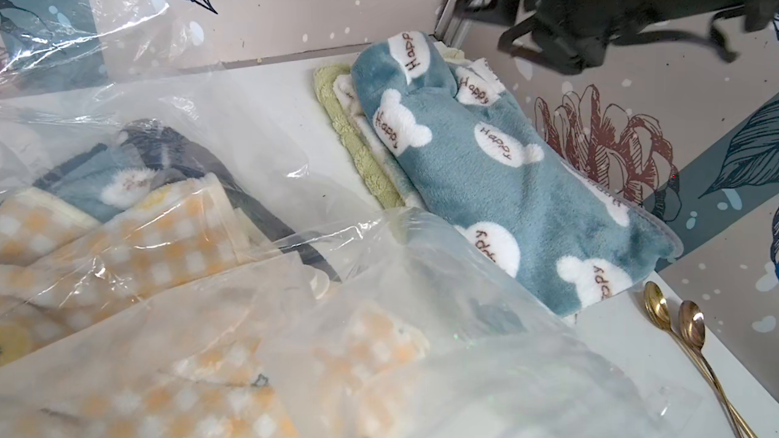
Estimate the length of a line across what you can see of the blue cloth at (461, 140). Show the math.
Real size ≈ 32.8 cm
Edges: (363, 51), (625, 288)
Size in the image = √((625 − 363)² + (288 − 51)²) = 353 px
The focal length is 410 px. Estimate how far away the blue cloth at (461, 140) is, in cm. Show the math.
Distance = focal length × real size ÷ size in the image = 410 × 32.8 ÷ 353 = 38.1 cm
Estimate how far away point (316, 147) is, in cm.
49.0
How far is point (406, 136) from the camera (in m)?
0.416
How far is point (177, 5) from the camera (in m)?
0.485
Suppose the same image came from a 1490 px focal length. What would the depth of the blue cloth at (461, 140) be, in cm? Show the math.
Distance = focal length × real size ÷ size in the image = 1490 × 32.8 ÷ 353 = 138.4 cm
